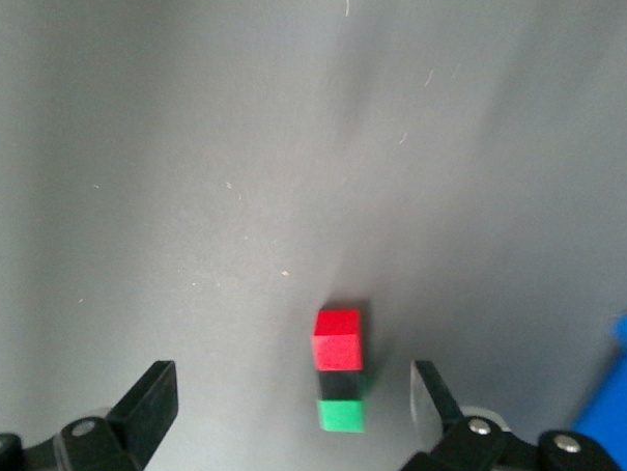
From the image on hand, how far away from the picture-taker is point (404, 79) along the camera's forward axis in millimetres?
276

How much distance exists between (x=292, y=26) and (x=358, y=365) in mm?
252

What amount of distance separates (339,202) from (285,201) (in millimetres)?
42

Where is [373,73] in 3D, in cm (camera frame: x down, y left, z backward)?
(-11.2, -4.1, -27.6)

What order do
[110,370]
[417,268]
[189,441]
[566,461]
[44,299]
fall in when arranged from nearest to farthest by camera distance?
1. [566,461]
2. [417,268]
3. [44,299]
4. [110,370]
5. [189,441]

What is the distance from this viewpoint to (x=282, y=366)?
1.239ft

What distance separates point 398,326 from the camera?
35.3 cm

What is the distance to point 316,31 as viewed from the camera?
26.8cm

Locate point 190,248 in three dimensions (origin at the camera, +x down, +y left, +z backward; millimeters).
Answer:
(11, 104, -338)

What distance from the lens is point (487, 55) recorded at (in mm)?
267

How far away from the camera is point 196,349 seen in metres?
0.376

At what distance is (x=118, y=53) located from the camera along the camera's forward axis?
28.2 centimetres

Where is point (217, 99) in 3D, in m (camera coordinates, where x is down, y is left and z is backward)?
(-0.099, 0.070, -0.289)

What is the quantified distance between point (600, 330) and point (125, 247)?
16.20 inches

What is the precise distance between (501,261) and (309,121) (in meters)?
0.189

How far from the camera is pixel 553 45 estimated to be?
0.262 meters

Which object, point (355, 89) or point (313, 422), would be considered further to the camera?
point (313, 422)

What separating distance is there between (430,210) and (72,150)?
284 millimetres

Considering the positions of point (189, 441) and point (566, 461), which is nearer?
point (566, 461)

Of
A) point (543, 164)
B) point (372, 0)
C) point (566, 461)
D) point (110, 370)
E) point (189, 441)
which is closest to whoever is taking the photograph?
point (566, 461)

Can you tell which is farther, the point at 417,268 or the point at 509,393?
the point at 509,393

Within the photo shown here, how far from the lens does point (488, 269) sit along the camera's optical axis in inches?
12.86

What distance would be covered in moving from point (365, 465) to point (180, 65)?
0.416 m
